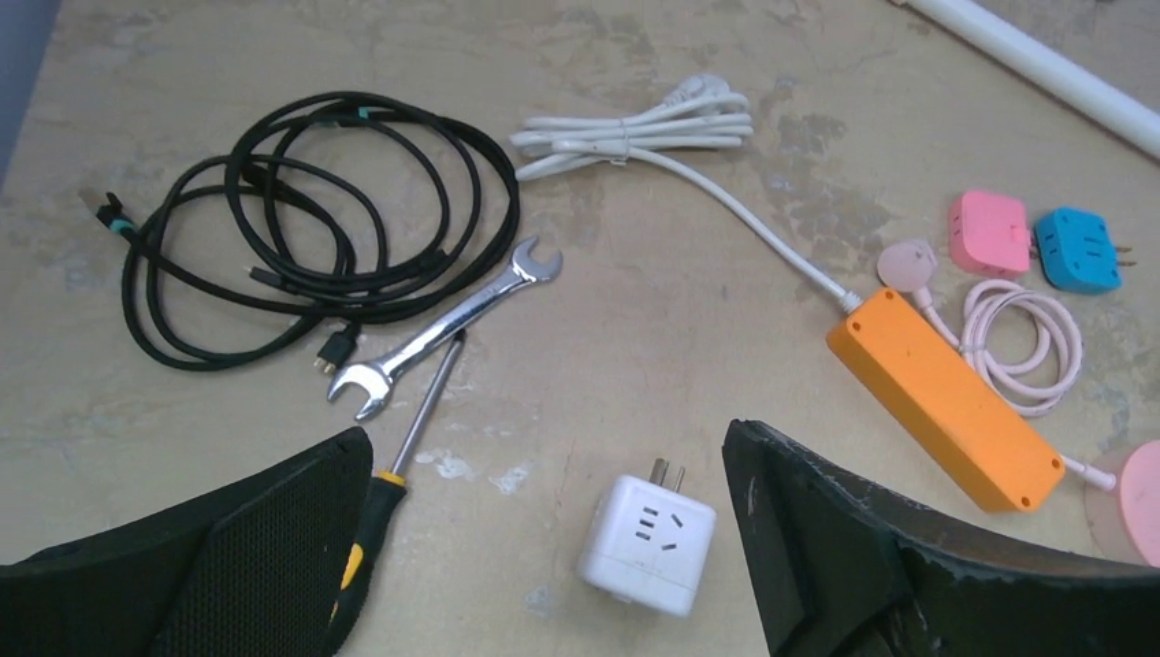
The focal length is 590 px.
Input: Turned upside down by a half turn, would the image show the long orange power strip in its right half?
Output: No.
Input: Which vertical line of a 3x3 composition grid lies closer to the pink plug: left or right?
Output: Right.
Input: The pink plug should sit in the middle of the final image. Adding canvas is not allowed, only trimming: which side, left or right?
Output: Left.
Input: Scanning the image from left to right, is the long orange power strip passed before the white cube adapter?
Output: No.
Input: In a depth map from this camera where larger values mean farther, would the pink plug have a smaller value than the white cube adapter?
Output: No.
Input: If a grayscale depth render shows close things white and distant things black, which would be blacker, the white cube adapter or the pink plug?
Output: The pink plug.
